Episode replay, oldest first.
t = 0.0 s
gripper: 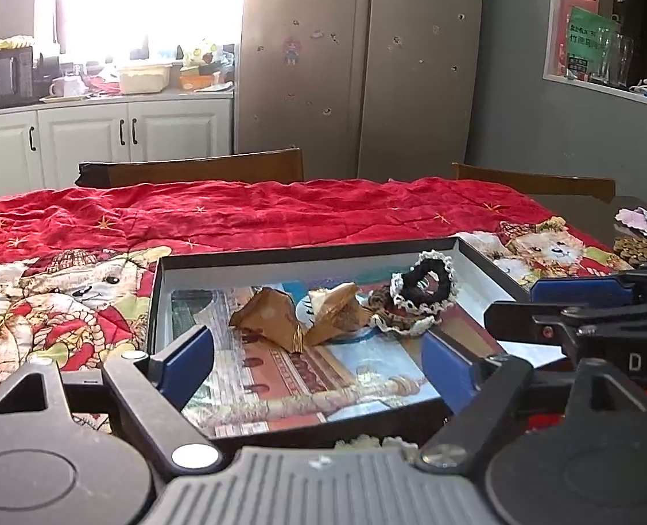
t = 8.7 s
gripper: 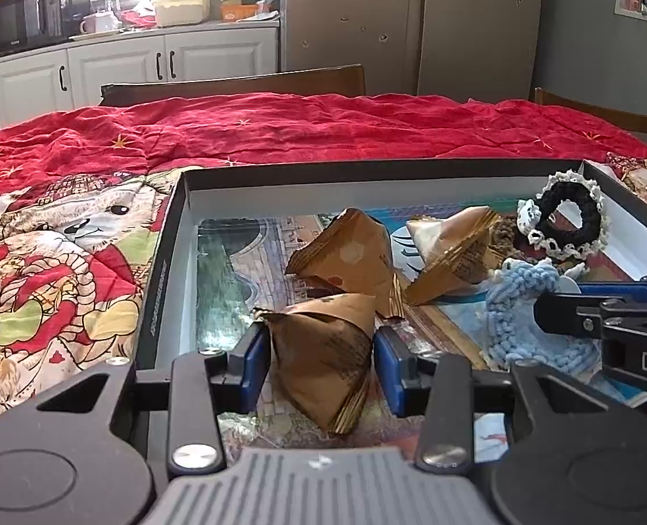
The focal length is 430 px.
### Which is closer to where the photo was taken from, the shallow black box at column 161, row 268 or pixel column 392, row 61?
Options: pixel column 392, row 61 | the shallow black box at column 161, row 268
the shallow black box at column 161, row 268

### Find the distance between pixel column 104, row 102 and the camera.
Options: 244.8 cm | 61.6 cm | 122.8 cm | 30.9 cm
61.6 cm

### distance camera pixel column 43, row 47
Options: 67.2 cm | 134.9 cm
134.9 cm

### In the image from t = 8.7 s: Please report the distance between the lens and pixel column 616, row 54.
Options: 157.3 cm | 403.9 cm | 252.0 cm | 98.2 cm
98.2 cm

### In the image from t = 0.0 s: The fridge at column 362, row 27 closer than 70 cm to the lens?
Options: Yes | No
No

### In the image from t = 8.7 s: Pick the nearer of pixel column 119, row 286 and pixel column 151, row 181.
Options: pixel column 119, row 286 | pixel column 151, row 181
pixel column 119, row 286

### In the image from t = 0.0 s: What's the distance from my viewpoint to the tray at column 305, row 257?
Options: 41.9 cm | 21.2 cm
41.9 cm

